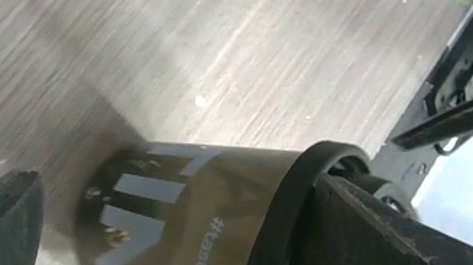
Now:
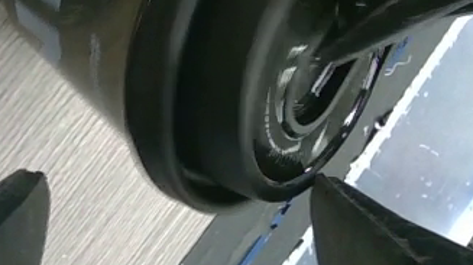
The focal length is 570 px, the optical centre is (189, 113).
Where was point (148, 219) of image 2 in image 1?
out of view
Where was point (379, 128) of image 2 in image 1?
out of view
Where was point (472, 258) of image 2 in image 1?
on the gripper
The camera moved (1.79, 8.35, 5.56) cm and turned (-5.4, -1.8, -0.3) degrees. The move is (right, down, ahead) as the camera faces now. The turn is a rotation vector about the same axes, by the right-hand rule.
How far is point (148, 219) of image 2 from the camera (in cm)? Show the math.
In image 1: out of view, so can't triangulate
Estimated depth ≈ 28.9 cm
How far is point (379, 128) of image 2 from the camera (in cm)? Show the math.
In image 1: out of view, so can't triangulate
Estimated depth ≈ 42.6 cm
